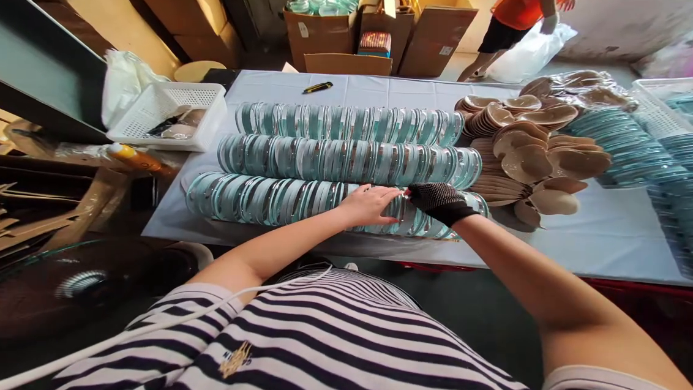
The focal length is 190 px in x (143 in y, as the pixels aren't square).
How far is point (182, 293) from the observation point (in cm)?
19.8

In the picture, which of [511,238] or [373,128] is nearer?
[511,238]

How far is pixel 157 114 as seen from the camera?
2.642ft

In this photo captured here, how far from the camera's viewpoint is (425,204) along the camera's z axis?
380 millimetres

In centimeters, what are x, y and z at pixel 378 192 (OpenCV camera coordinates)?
(6.8, -0.8, 41.9)

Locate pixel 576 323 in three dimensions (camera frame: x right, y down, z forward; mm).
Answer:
(256, 190, 218)

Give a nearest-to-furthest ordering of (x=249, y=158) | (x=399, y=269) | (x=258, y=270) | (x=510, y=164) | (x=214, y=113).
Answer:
1. (x=258, y=270)
2. (x=249, y=158)
3. (x=510, y=164)
4. (x=214, y=113)
5. (x=399, y=269)

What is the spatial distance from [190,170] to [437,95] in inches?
47.27

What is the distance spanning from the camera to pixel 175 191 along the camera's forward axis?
69.6 centimetres

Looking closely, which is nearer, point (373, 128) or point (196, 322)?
point (196, 322)

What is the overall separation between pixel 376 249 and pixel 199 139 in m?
0.823

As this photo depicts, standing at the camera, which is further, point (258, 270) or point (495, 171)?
point (495, 171)

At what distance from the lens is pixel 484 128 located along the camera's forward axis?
714 millimetres

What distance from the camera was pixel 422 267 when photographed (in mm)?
1173

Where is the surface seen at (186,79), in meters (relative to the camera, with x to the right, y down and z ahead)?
(-0.896, -0.852, 1.068)

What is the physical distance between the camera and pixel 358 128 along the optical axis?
564 millimetres

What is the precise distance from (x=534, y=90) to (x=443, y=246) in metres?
1.079

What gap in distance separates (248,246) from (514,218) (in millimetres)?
848

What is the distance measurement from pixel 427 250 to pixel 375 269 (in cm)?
78.4

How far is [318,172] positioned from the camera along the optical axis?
1.683ft

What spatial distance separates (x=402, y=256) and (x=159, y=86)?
4.252 feet

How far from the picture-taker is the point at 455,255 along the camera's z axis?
2.010 ft

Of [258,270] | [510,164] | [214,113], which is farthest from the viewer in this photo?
[214,113]
